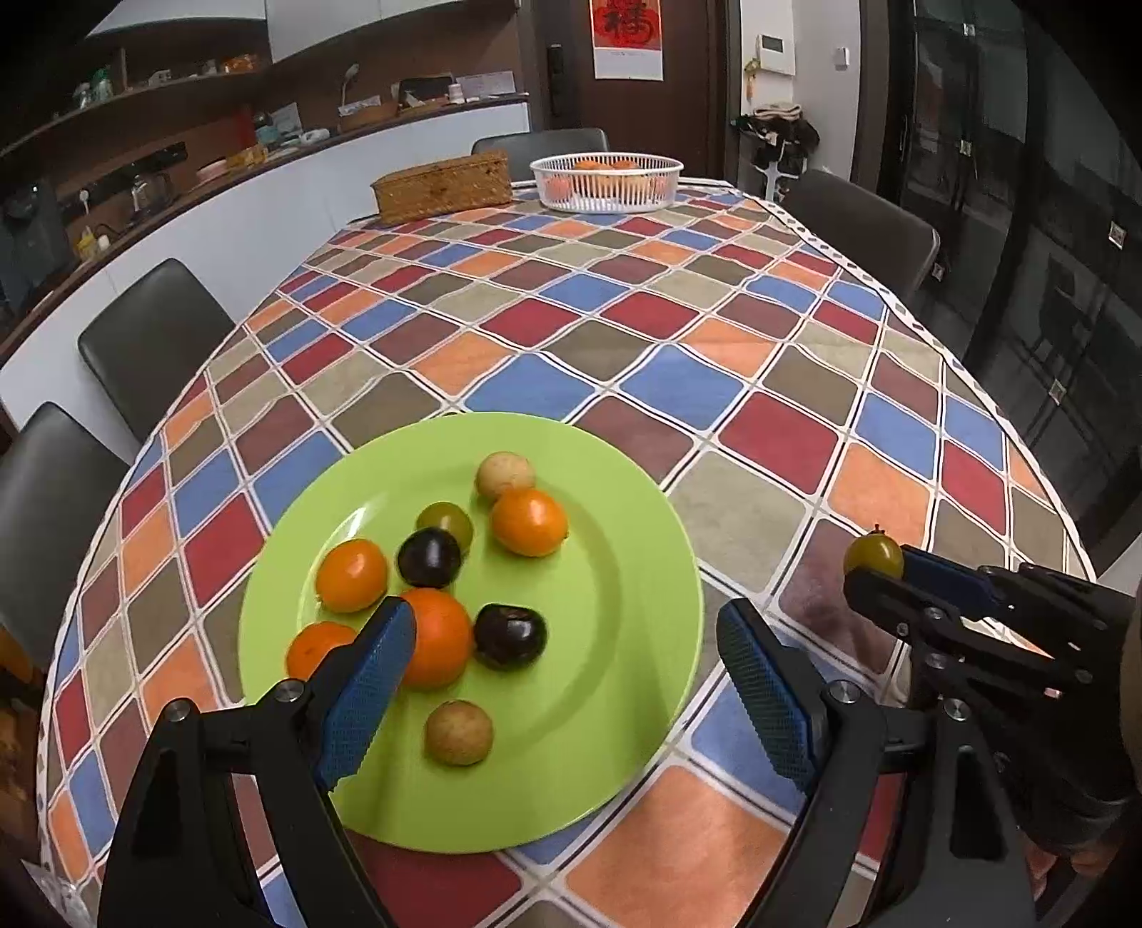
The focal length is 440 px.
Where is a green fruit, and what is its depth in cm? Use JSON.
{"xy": [446, 517], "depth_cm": 19.6}
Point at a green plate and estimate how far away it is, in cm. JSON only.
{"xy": [580, 719], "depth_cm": 14.8}
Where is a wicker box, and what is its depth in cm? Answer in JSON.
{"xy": [470, 182], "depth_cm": 63.7}
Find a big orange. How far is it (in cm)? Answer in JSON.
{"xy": [442, 652], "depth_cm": 15.0}
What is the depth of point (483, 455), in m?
0.238
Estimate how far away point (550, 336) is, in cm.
34.0
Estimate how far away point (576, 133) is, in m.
0.882
